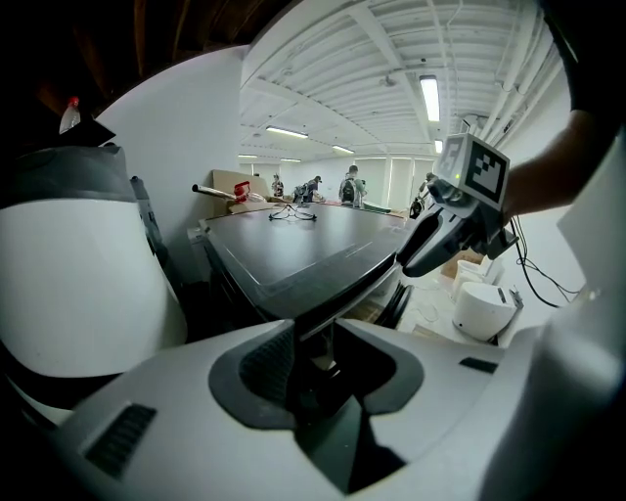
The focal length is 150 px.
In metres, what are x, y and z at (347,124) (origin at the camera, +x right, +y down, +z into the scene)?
(0.864, -3.223, 3.069)

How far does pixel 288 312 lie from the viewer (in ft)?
0.393

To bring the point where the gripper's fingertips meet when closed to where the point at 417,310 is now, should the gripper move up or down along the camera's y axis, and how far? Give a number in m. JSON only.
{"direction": "down", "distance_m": 0.658}

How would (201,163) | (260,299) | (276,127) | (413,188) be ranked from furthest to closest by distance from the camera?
1. (413,188)
2. (276,127)
3. (201,163)
4. (260,299)

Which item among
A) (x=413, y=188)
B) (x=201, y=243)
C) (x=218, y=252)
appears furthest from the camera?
(x=413, y=188)

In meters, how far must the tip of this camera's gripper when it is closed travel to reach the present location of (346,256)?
0.115

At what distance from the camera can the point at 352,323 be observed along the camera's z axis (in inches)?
3.80

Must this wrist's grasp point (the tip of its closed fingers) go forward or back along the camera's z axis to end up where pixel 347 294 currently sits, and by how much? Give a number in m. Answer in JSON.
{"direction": "forward", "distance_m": 0.036}

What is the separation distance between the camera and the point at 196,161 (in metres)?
0.946

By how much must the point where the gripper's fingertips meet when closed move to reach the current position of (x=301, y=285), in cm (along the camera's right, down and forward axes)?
(-2.1, -1.7, 3.8)

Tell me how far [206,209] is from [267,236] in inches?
51.38

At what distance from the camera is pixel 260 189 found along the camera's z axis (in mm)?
1400

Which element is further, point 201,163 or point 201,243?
point 201,163

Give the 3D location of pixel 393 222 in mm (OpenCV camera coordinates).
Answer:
(252, -86, 430)

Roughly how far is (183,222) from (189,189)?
29.3cm

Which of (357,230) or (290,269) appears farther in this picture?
(357,230)

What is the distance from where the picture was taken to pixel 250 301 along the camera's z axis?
5.11 inches

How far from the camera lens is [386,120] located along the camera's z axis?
2.566 metres

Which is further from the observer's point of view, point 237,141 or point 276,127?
point 276,127

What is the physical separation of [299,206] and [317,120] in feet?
12.255

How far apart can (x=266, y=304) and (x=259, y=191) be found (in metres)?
1.504

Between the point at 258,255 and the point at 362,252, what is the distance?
0.158 meters

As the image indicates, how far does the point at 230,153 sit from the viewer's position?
1160 mm

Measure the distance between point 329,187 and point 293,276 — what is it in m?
5.806

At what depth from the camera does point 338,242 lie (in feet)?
0.862

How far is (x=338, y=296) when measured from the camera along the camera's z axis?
137mm

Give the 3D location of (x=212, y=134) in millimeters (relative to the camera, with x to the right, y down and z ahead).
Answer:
(-907, -1030, 955)
